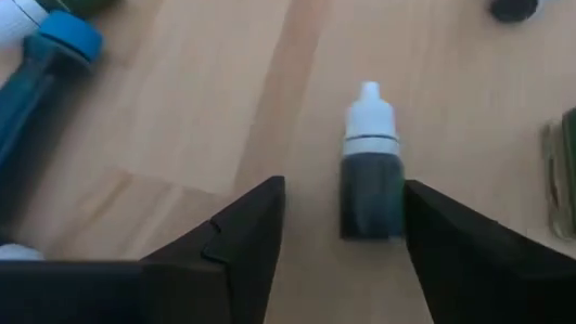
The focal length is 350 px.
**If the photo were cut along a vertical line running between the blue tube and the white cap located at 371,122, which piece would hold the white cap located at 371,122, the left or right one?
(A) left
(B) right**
B

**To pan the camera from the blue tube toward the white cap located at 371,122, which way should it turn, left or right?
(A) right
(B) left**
A

